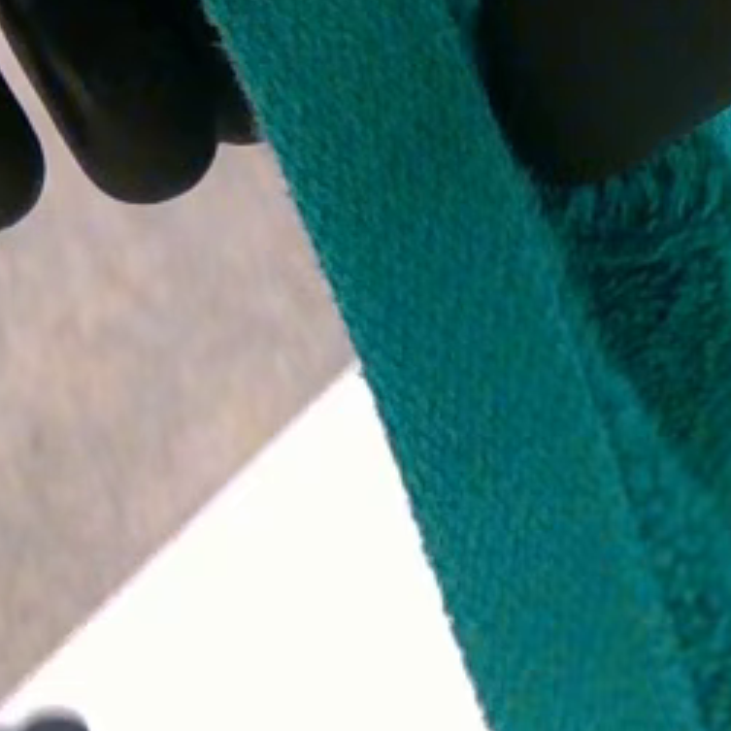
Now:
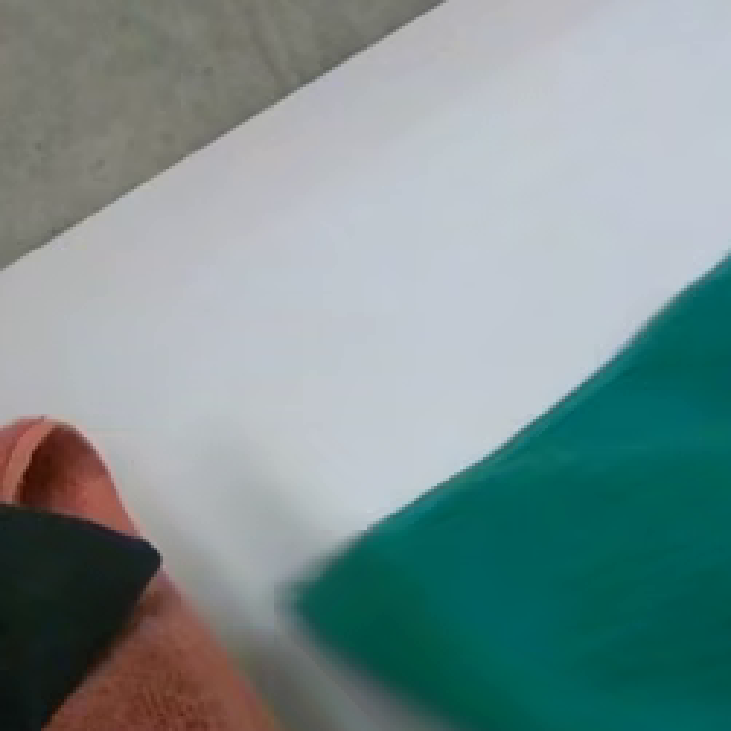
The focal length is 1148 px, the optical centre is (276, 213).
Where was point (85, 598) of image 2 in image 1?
out of view
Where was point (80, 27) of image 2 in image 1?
[175, 327]
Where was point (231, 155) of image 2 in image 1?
[339, 423]
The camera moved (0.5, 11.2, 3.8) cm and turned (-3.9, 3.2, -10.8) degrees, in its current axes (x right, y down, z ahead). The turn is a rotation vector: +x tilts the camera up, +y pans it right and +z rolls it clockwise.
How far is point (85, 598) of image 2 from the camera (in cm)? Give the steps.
In image 1: out of view, so can't triangulate
Depth by eye ≈ 26.2 cm
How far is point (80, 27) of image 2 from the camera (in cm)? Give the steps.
In image 1: (175, 327)
Lens distortion: small
Corrected for the turn = (175, 327) rotated by (3.9, -3.2, 10.8) degrees = (99, 222)
Parallax in y = 222 − 27 = 195 px
Pixels from centre = 222 − 213 = 9 px
Depth = (focal length × move down − pixels from centre × move ahead) / parallax = (1148 × 11.2 − 9 × 3.8) / 195 = (12857.6 − 34.2) / 195 = 12823.4 / 195 = 65.8 cm
